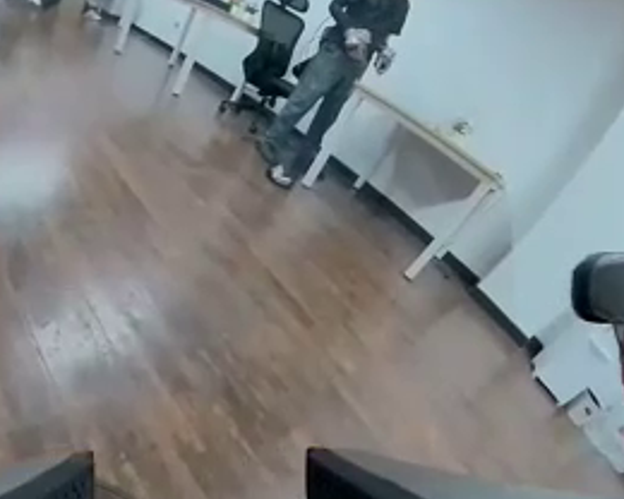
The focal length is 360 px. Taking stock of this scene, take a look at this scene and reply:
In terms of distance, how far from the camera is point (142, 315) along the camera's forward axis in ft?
2.692

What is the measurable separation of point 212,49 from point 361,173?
2.326m

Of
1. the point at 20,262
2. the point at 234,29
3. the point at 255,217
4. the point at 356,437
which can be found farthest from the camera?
the point at 234,29

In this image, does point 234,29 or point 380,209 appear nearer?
point 380,209

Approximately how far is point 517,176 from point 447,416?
201.9 centimetres

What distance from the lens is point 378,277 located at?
1.922 meters

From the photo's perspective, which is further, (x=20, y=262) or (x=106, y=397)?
(x=20, y=262)

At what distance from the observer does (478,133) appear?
274.5 cm

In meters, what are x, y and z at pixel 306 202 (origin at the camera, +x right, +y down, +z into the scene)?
(-0.031, -0.274, 2.164)

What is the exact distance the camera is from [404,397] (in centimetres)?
124.5

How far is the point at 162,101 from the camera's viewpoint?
230.7cm

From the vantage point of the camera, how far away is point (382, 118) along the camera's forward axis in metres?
3.059

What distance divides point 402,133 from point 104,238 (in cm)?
262.9

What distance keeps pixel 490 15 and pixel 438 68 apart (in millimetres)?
570

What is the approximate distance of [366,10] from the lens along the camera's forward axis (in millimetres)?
2039

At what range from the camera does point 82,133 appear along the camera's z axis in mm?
1363

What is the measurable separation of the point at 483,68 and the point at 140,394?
3.068 metres

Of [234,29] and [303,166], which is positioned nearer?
[303,166]

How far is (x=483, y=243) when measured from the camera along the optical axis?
9.327 feet

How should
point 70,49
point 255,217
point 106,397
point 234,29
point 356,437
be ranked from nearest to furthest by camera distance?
1. point 106,397
2. point 356,437
3. point 255,217
4. point 70,49
5. point 234,29

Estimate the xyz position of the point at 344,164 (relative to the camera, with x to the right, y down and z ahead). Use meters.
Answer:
(0.299, -0.753, 3.292)

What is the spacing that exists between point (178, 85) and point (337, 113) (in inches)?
49.53

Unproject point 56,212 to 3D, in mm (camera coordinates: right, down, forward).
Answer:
(-746, -123, 901)
